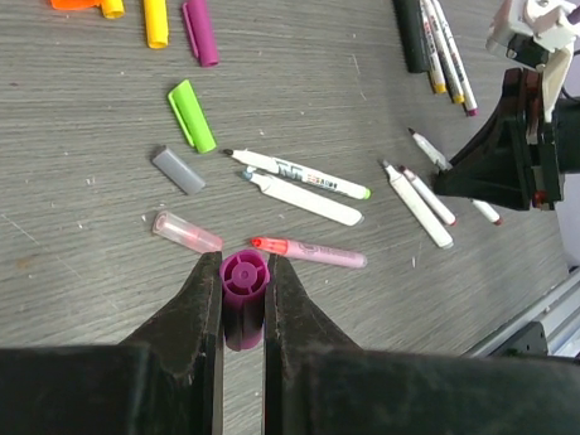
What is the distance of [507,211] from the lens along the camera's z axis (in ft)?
1.86

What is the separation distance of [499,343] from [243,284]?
46.1 centimetres

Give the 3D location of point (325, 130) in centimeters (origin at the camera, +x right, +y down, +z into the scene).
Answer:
(2.6, -6.4, 36.8)

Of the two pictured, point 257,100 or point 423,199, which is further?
point 423,199

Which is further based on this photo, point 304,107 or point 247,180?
point 304,107

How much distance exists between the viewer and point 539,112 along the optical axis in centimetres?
35.1

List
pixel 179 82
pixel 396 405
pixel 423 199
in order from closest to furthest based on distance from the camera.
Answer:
pixel 396 405 < pixel 179 82 < pixel 423 199

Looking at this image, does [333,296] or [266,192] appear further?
[333,296]

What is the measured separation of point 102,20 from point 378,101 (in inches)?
9.51

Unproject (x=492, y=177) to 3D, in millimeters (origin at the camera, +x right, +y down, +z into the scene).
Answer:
(164, -33, 416)

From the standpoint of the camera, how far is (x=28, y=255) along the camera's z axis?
212 millimetres

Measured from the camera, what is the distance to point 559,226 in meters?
0.73

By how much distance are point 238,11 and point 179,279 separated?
179 millimetres

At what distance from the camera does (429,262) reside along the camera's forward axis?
17.45 inches

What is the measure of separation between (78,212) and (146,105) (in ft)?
0.23

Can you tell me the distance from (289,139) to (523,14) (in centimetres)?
16.7

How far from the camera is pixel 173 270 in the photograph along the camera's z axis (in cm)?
26.4

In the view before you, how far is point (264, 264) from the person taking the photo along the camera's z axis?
12.4 cm

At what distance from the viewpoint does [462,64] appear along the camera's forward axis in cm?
51.6

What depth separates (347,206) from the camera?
373mm

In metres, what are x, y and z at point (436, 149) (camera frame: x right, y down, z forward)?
(0.137, -0.064, 0.477)

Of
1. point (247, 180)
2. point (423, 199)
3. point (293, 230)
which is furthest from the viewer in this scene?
point (423, 199)

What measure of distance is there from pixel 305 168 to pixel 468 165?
0.529 feet
